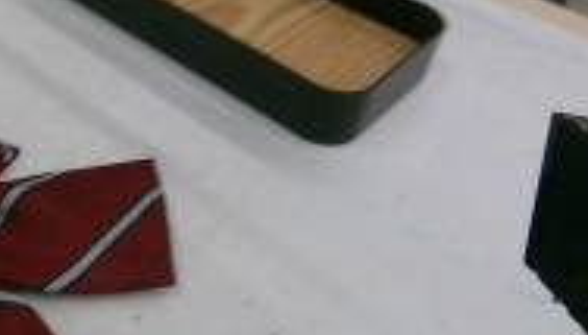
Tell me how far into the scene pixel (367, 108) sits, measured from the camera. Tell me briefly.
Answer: Estimated at 29.6 centimeters.
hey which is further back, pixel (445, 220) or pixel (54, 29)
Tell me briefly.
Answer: The more distant is pixel (54, 29).
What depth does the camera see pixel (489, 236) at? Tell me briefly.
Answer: 28.1 centimeters.
